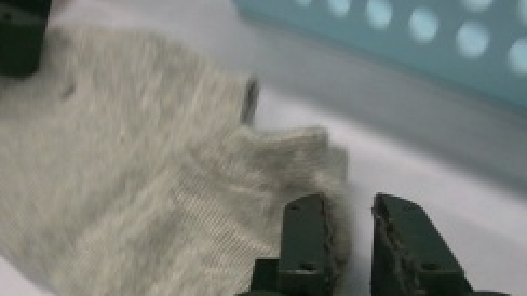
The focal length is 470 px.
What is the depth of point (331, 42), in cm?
16.7
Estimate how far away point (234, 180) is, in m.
0.118
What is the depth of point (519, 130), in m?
0.135
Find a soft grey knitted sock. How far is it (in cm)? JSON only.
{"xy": [100, 160], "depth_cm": 14.5}
